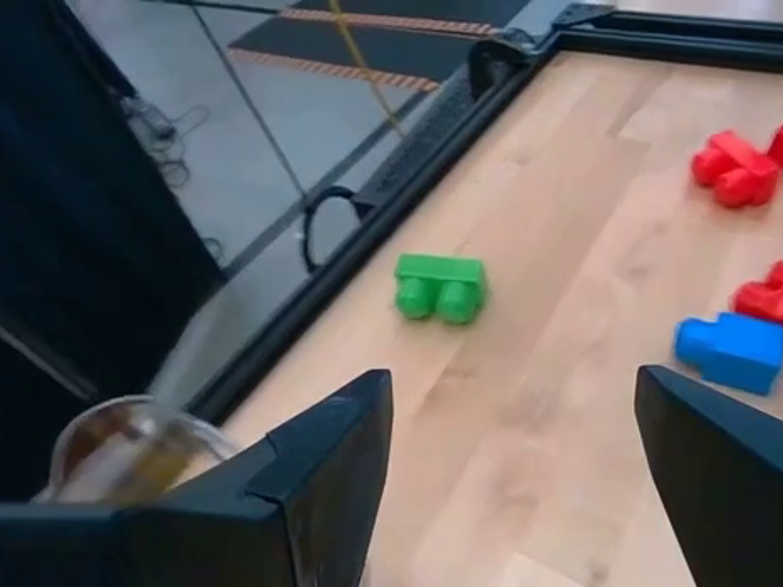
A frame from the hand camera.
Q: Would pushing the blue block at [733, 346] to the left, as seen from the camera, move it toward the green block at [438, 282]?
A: yes
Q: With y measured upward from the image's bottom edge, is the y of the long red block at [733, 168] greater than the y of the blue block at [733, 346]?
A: yes
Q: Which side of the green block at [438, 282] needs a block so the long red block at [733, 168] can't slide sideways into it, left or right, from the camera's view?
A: right
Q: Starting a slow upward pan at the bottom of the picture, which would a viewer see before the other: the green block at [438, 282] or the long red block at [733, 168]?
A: the green block
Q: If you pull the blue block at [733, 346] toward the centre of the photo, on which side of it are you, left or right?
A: left
